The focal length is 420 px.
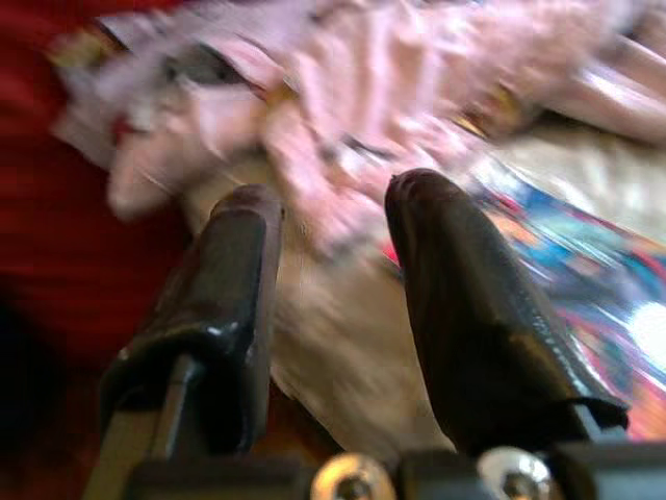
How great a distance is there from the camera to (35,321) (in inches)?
30.66

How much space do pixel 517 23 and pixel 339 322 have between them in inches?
14.36

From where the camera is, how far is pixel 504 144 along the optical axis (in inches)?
16.72

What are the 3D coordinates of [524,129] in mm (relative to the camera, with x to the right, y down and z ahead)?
(203, -119, 435)

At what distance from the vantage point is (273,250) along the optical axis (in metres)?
0.08

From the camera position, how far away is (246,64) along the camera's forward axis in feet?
1.60

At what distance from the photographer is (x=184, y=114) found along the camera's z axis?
458mm

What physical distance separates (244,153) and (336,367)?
0.25 m

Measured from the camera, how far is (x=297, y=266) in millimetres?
369

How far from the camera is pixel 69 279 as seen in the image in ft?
2.47

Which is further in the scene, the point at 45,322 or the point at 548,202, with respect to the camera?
the point at 45,322

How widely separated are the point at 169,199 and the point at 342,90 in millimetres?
239

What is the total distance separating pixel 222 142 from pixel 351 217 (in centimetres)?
18.1

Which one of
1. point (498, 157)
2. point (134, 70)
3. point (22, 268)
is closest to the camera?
point (498, 157)

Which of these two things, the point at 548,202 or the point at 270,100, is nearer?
the point at 548,202

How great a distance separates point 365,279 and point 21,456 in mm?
837

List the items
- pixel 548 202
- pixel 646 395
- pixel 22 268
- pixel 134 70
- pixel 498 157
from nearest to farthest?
pixel 646 395
pixel 548 202
pixel 498 157
pixel 134 70
pixel 22 268

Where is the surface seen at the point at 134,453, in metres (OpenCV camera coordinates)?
(-0.028, 0.031, 0.060)

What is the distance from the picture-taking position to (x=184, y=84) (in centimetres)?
49.0

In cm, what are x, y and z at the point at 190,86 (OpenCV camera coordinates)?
(-16.2, -18.2, 48.4)

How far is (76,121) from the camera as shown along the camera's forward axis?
540 millimetres

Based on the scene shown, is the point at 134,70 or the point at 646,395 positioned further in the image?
the point at 134,70

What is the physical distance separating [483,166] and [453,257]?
37.1cm
